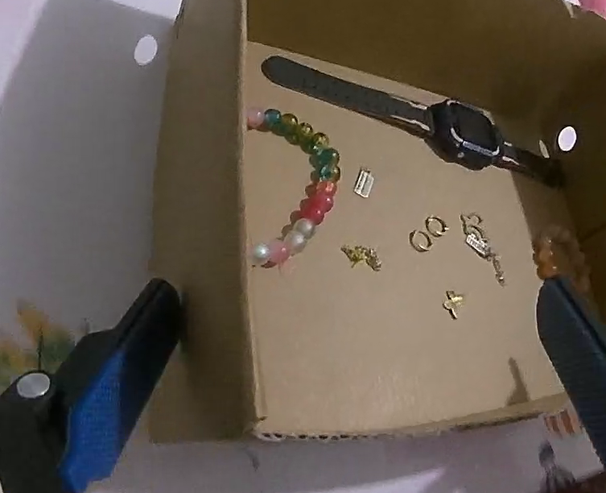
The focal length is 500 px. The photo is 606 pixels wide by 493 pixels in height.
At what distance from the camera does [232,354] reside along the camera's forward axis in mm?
94

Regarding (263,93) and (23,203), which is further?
(263,93)

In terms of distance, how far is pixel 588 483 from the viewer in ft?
0.90

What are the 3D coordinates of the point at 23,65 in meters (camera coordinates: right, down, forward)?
(-0.136, -0.078, 0.197)

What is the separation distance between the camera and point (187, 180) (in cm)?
14.5

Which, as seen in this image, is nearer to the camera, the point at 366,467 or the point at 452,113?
the point at 366,467

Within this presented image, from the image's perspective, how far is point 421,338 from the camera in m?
0.23

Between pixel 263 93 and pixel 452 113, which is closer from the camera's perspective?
pixel 263 93

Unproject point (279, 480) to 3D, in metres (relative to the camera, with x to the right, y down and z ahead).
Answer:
(-0.013, 0.103, 0.200)

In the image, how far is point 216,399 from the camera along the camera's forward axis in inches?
4.05

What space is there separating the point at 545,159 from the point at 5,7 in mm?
353

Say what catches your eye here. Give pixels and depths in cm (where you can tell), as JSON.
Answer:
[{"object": "coloured bead bracelet", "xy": [326, 189]}, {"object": "dark smartwatch", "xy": [459, 133], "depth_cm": 27.7}, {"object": "open cardboard box", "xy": [214, 138], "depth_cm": 12.3}]

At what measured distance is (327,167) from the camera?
0.24m

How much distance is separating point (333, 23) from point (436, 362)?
185mm

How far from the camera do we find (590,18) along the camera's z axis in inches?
9.75

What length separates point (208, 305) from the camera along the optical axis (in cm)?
11.0

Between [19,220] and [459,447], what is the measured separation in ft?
0.78

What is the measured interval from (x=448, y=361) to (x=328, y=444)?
71 millimetres
